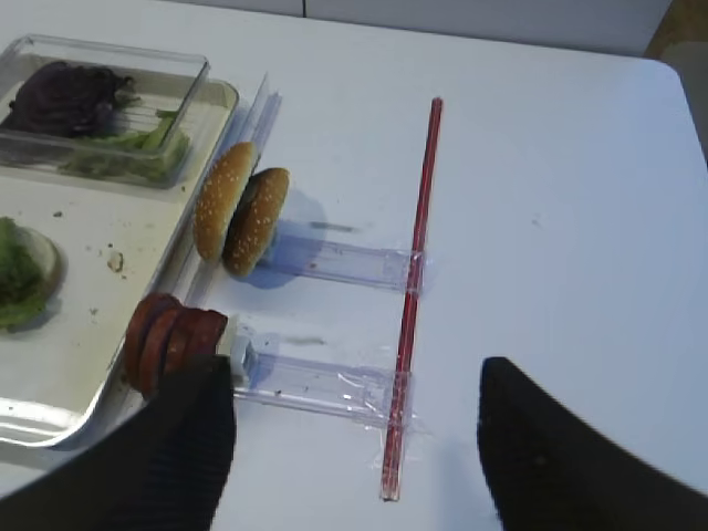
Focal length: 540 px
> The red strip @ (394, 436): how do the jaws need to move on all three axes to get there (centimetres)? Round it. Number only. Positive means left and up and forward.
[-3, -18, 19]
